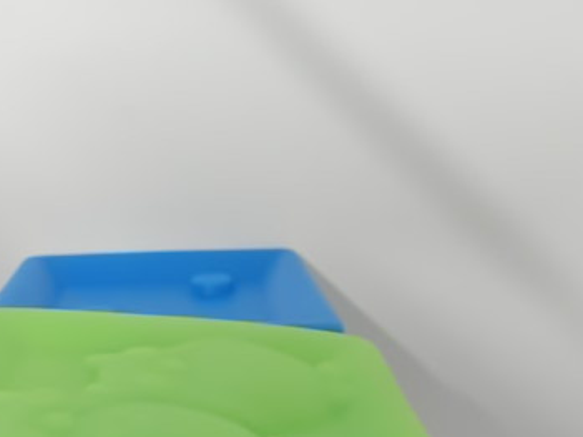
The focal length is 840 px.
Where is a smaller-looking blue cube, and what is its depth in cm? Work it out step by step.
Pixel: (211, 284)
Edges: (16, 269), (319, 291)
Apparent size = √((319 - 16)² + (291 - 269)²) = 304 px
Actual size ≈ 5.6 cm
Depth = focal length × actual size / apparent size = 840 × 5.6 / 304 = 15.5 cm
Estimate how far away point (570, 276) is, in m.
0.17
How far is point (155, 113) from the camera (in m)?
0.16
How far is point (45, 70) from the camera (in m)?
0.15
